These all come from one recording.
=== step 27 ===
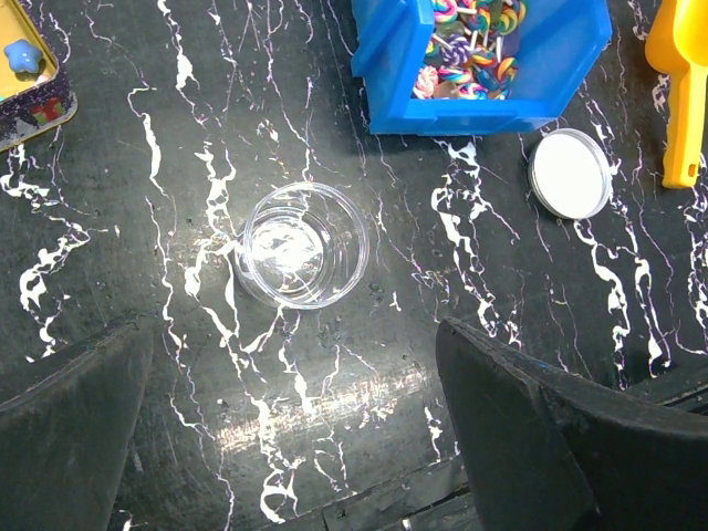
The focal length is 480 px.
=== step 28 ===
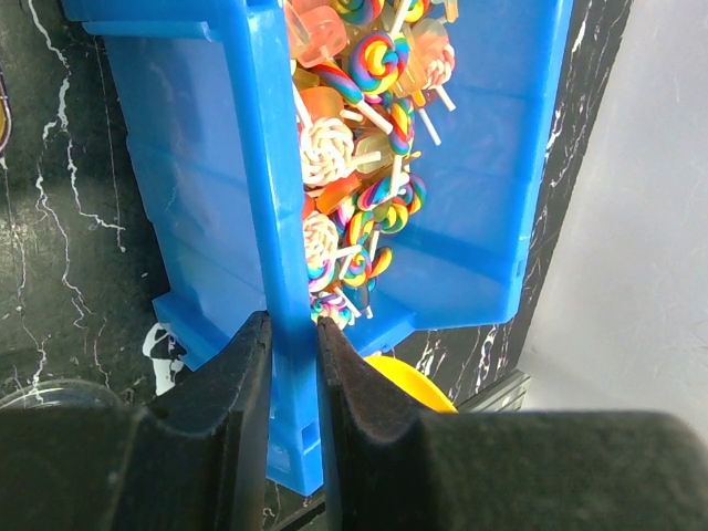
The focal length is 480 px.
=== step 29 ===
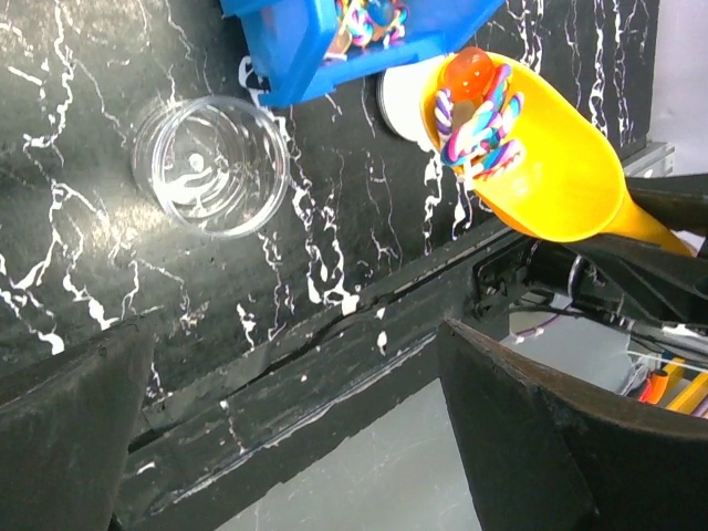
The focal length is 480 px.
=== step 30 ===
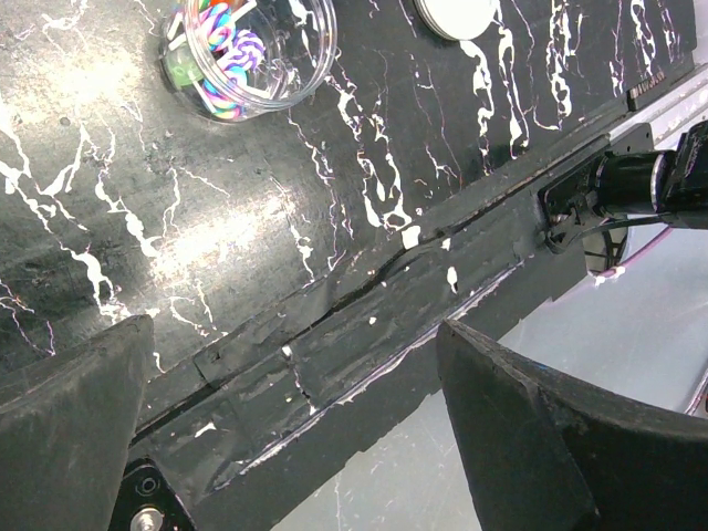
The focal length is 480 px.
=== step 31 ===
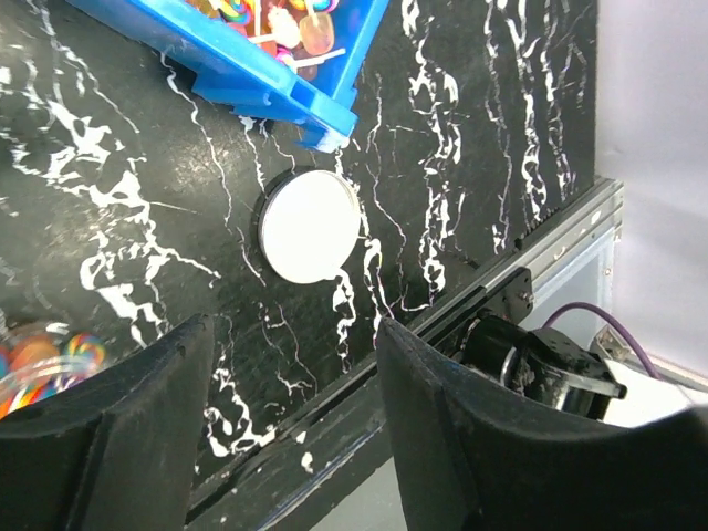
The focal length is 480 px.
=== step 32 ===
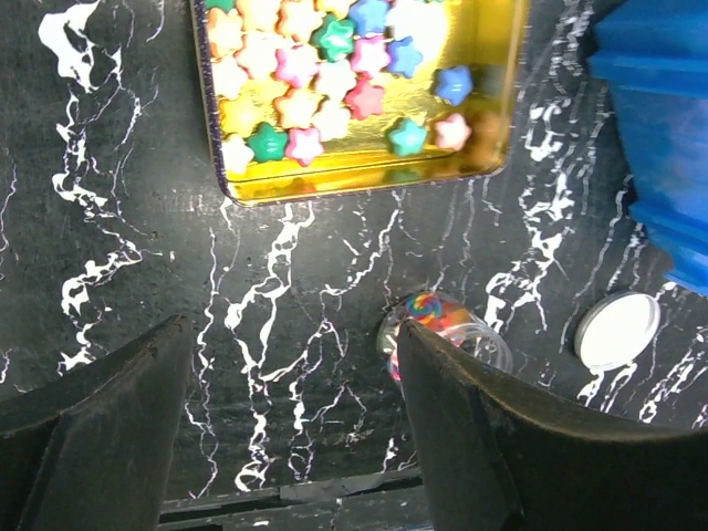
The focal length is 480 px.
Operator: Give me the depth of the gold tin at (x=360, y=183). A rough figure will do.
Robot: Somewhere near 12 inches.
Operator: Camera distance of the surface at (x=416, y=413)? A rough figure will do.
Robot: It's 5 inches away.
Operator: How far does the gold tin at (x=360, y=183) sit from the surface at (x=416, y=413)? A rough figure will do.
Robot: Straight line: 8 inches.
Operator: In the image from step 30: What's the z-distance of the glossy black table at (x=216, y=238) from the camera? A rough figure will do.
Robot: Roughly 12 inches from the viewpoint.
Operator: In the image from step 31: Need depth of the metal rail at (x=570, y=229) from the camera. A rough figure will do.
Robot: Estimated at 24 inches.
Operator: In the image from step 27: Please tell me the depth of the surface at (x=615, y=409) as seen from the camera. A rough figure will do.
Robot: Around 3 inches.
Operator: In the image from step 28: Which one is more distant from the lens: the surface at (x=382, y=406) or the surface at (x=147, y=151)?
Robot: The surface at (x=147, y=151) is the more distant one.
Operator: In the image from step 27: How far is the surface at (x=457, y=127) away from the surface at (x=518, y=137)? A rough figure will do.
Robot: Around 4 inches.
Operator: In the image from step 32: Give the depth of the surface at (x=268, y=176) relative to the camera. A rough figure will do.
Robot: 11 inches from the camera.
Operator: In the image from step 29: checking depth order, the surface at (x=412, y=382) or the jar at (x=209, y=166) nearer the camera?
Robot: The jar at (x=209, y=166) is the nearer one.
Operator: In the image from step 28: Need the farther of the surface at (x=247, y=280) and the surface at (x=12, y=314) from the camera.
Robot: The surface at (x=12, y=314) sits farther back.
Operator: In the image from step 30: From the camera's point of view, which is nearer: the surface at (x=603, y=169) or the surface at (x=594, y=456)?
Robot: the surface at (x=594, y=456)
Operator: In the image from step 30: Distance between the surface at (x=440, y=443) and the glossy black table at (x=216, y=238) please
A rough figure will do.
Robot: About 11 inches.
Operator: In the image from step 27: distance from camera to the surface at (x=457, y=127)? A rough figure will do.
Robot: About 15 inches.
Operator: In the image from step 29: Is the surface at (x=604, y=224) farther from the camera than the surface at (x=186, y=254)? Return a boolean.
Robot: False
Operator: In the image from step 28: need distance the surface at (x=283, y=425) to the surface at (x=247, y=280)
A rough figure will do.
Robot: About 2 inches, straight-line.
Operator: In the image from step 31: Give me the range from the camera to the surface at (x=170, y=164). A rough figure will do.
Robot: It's about 11 inches away.
